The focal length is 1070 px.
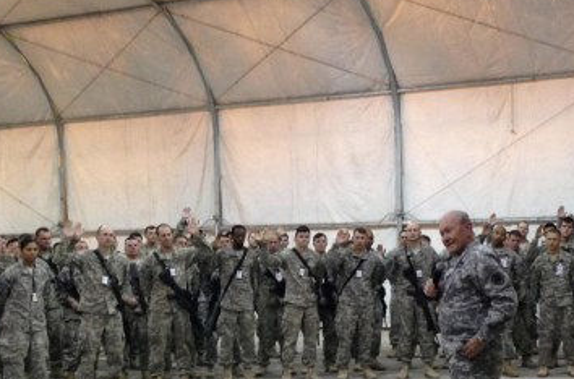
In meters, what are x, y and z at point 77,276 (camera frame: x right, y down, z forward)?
(-2.33, 0.97, 11.98)

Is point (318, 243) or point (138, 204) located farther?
point (138, 204)

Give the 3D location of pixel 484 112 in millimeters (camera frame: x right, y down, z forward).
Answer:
(3352, -1309, 18124)

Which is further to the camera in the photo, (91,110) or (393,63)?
(91,110)

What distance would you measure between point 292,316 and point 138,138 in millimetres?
9524

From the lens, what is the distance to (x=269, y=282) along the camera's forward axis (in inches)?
552

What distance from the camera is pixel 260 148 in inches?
805

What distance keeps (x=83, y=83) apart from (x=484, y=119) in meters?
8.15

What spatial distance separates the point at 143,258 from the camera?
1286 cm

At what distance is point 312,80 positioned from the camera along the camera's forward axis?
1947 centimetres

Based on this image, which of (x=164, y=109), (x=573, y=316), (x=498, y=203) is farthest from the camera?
(x=164, y=109)

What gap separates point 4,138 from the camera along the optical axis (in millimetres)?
23302

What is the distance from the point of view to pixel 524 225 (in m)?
17.0

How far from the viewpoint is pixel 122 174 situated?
21.9 meters

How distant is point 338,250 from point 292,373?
1.78 metres

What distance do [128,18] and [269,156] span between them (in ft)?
11.8

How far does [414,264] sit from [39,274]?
183 inches

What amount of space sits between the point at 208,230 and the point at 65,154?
387cm

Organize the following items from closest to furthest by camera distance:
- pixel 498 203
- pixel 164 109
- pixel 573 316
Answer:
1. pixel 573 316
2. pixel 498 203
3. pixel 164 109

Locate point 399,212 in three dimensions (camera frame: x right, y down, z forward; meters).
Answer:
(1.98, 0.41, 18.75)

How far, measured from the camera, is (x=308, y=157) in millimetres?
19911

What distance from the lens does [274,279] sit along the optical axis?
544 inches
